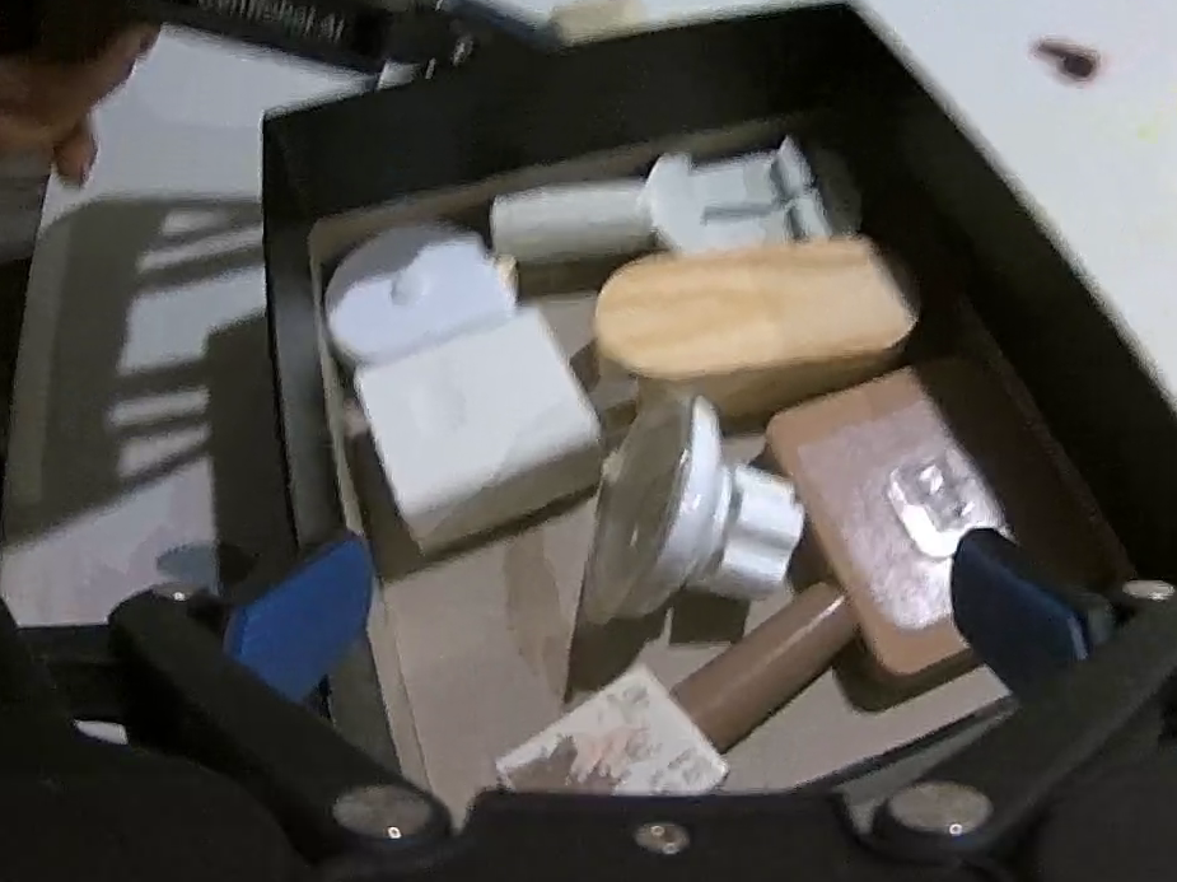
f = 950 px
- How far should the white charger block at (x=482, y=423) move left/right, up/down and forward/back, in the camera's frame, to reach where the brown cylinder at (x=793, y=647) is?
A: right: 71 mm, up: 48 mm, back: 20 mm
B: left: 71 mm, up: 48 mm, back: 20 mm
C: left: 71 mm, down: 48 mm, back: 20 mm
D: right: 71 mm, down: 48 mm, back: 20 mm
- D
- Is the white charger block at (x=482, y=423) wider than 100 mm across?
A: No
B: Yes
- A
